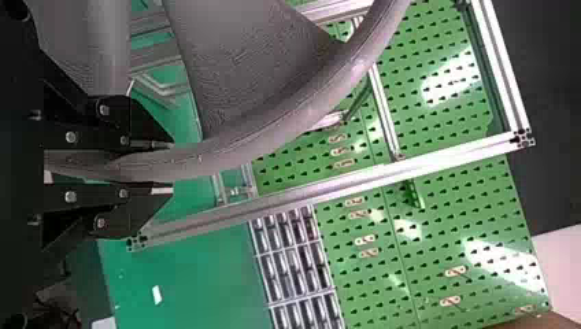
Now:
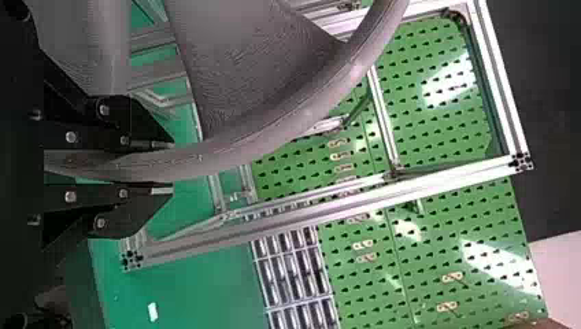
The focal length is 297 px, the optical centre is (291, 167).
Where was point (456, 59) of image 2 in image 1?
[457, 54]
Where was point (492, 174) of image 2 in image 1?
[494, 150]
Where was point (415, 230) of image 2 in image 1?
[417, 225]
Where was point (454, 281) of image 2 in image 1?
[457, 275]
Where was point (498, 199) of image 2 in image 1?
[498, 193]
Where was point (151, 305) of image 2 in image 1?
[155, 288]
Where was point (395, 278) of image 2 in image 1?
[398, 273]
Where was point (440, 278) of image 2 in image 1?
[443, 273]
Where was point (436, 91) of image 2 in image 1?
[436, 85]
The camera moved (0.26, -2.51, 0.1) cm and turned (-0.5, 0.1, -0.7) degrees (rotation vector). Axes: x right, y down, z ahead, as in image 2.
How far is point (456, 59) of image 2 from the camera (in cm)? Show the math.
Match in image 1: (457, 54)
Lens distortion: small
With the camera's turn undone = (457, 54) rotated by (0.5, -0.1, 0.7) degrees = (458, 53)
Disparity in y = 53 - 59 = -6 px, too small to triangulate
Depth ≈ 116.6 cm
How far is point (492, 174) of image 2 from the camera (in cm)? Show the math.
Match in image 1: (494, 150)
Lens distortion: small
With the camera's turn undone = (494, 150) rotated by (0.5, -0.1, 0.7) degrees = (494, 150)
Disparity in y = 150 - 174 = -24 px
Pixels from centre = 150 - 167 = -17 px
Depth = (focal length × move down - pixels from centre × move ahead) / disparity = (297 × (-2.51) - (-17) × 0.1) / (-24) = (-745.47 - (-1.7)) / (-24) = -743.77 / (-24) = 31.0 cm
